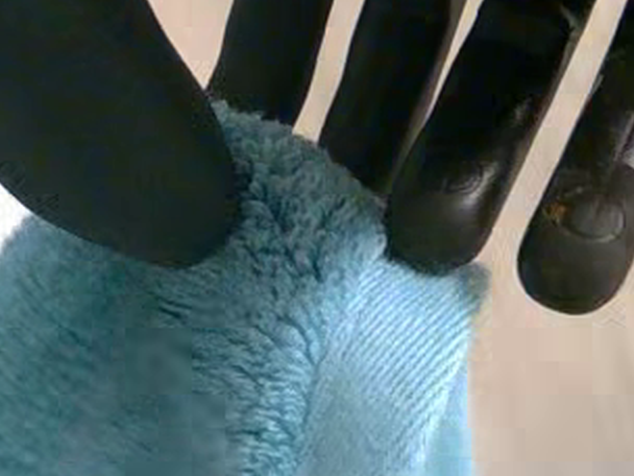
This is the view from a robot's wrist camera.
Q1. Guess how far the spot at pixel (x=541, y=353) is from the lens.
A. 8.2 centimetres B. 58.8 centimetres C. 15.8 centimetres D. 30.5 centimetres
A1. B

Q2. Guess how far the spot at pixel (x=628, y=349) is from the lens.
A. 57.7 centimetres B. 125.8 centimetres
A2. A

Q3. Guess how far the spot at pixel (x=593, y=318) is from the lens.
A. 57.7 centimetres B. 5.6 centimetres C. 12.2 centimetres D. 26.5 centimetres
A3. A

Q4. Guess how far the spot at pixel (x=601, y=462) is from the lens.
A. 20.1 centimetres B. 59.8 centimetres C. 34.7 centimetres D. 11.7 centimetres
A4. B

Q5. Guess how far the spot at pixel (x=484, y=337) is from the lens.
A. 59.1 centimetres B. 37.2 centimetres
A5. A

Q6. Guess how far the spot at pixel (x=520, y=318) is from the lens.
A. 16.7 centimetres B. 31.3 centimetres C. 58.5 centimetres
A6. C

